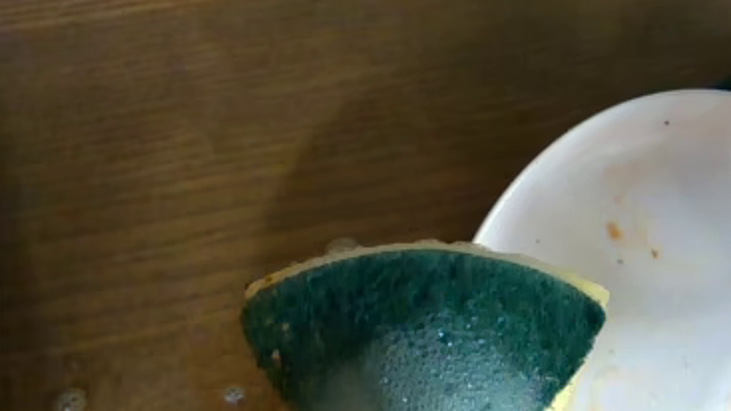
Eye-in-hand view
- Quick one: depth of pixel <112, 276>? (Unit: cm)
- Looks like 20.6 cm.
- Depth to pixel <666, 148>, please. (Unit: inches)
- Around 7.5 in.
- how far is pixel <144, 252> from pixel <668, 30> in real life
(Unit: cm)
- 19.9 cm
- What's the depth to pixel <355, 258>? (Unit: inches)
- Around 3.4 in.
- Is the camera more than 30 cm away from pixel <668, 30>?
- No
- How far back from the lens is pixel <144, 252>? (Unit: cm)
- Somewhere near 20.8 cm.
